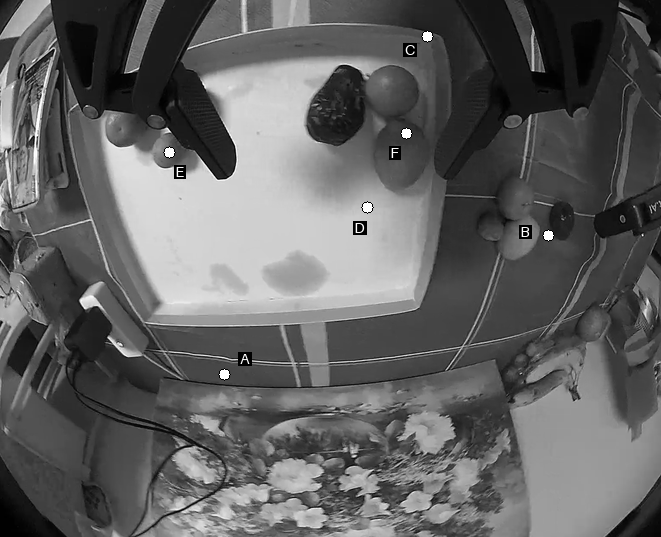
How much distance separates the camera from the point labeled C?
0.108 metres
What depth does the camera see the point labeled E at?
0.148 metres
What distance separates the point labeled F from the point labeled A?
0.379 metres
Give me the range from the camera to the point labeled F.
0.144 metres
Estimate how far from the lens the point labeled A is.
0.352 metres
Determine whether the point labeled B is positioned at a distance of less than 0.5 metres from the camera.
Yes
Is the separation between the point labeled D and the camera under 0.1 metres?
No
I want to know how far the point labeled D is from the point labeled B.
0.228 metres
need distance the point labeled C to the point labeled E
0.189 metres
